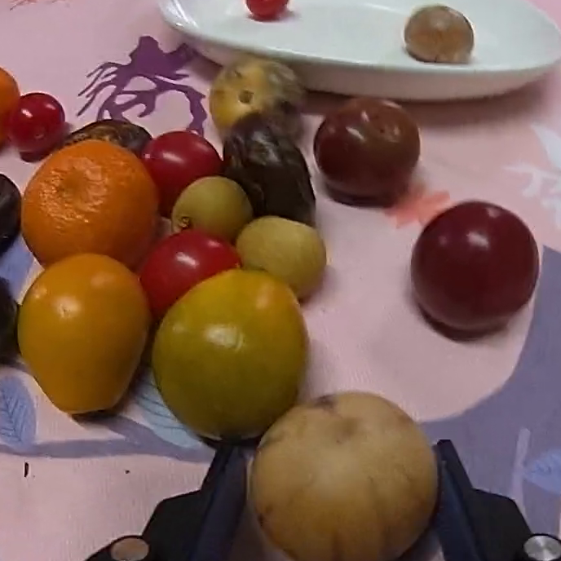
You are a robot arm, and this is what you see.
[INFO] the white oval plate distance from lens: 21 centimetres.
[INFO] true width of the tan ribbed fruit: 4 centimetres.
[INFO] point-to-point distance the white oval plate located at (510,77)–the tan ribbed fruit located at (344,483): 20 centimetres.
